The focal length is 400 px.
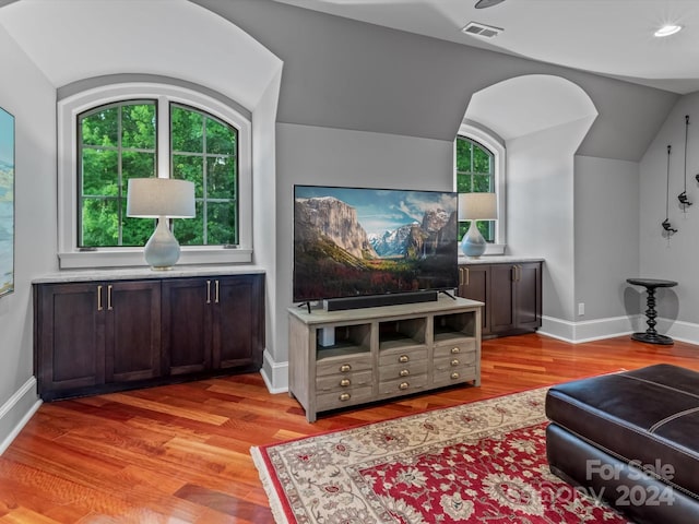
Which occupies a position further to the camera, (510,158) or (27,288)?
(510,158)

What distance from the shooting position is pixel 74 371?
2.82m

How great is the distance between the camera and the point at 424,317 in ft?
9.29

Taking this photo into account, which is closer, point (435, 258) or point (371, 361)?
point (371, 361)

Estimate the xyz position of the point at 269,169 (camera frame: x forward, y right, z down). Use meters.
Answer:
(3.08, -0.61, -0.70)

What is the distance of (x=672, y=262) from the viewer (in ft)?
14.4

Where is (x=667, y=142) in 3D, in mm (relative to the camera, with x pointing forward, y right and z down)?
(4406, 3473, -1305)

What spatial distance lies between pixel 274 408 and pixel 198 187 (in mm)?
2122

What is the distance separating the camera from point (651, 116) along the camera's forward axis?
4.32 meters

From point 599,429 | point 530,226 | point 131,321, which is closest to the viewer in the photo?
point 599,429

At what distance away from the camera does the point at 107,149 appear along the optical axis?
3.43 m

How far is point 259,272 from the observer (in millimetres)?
3273

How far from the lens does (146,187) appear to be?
299 centimetres

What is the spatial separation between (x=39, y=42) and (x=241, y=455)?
2.83 meters

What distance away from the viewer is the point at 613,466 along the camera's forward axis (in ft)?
5.24

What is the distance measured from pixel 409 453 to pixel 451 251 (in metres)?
1.62

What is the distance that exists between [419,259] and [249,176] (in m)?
1.80

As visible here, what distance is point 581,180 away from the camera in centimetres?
430

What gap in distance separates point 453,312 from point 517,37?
2.08 m

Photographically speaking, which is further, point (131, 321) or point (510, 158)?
point (510, 158)

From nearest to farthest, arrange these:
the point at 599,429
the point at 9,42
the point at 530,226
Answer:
the point at 599,429, the point at 9,42, the point at 530,226

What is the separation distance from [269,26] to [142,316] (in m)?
2.18

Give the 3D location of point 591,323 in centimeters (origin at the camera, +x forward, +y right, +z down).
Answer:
(438, 262, 67)
